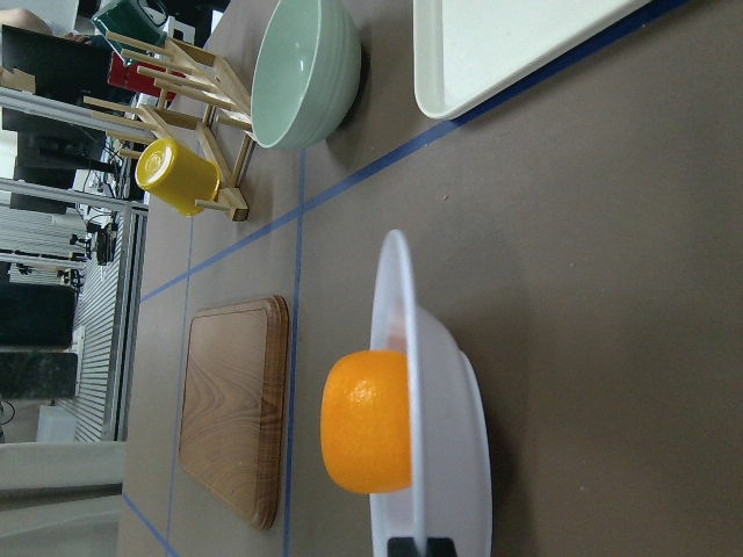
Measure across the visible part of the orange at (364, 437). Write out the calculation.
Physical size: about 6.8 cm
Opposite edges: (361, 352), (367, 492)
Size in the image = sqrt((367 - 361)^2 + (492 - 352)^2) = 140 px
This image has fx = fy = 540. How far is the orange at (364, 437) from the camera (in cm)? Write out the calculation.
Distance = focal length * physical size / size in the image = 540 * 6.8 / 140 = 26.2 cm
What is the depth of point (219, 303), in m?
0.687
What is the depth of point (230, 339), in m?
0.593
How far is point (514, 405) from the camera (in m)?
0.262
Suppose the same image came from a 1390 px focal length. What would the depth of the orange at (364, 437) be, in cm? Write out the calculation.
Distance = focal length * physical size / size in the image = 1390 * 6.8 / 140 = 67.5 cm
